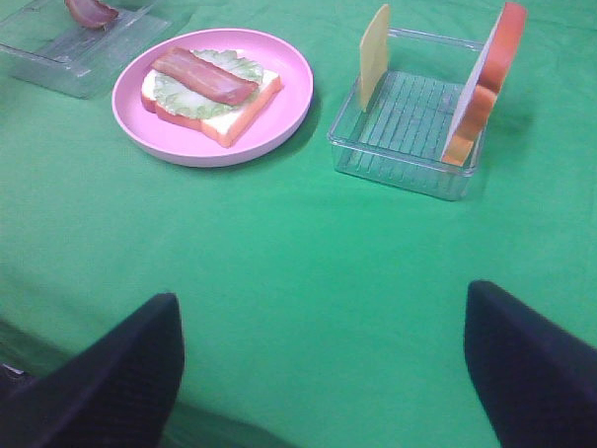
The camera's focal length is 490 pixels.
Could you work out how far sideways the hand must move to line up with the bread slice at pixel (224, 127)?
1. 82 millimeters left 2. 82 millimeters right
1

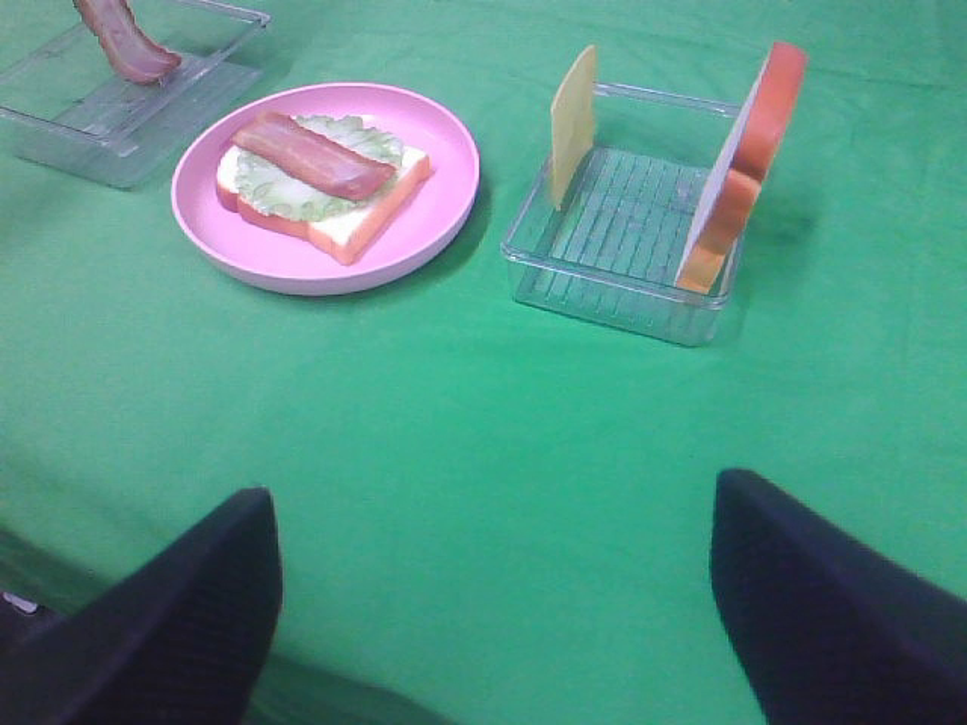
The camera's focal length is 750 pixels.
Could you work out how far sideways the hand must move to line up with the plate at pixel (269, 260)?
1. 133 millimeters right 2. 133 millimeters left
2

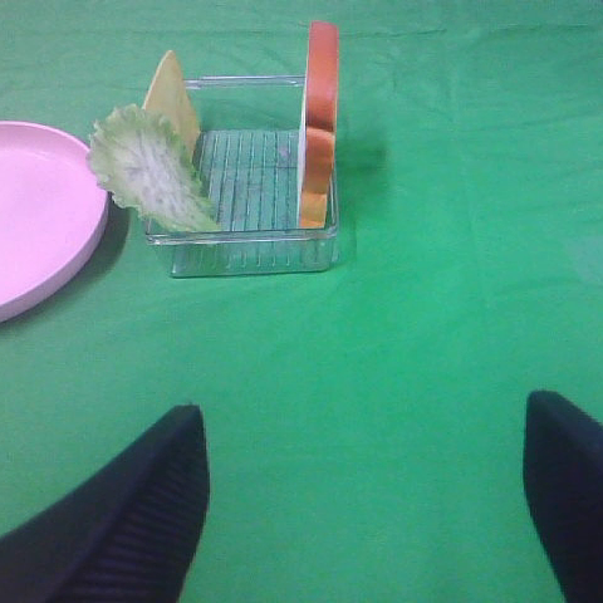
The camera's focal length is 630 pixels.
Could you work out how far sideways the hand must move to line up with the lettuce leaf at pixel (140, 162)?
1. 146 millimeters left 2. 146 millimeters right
1

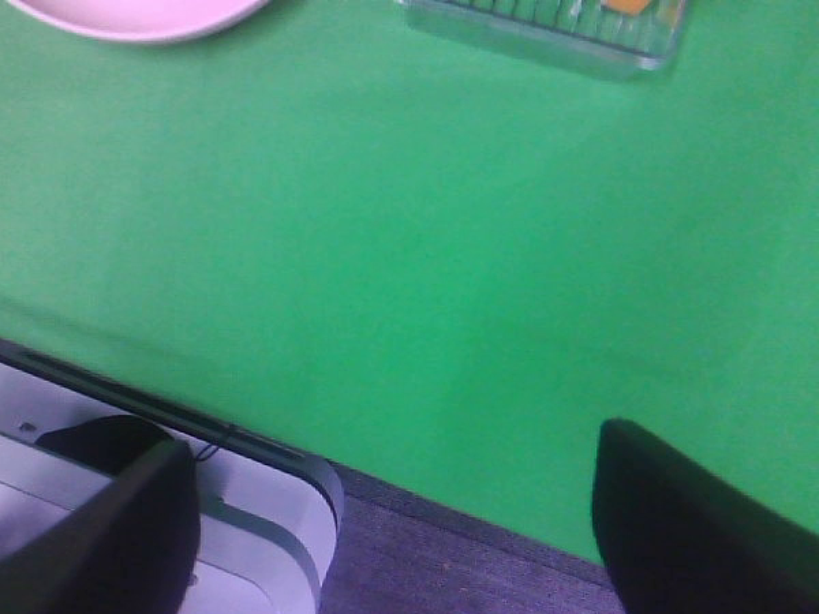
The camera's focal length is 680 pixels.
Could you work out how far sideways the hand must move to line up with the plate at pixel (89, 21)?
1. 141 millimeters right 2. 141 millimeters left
2

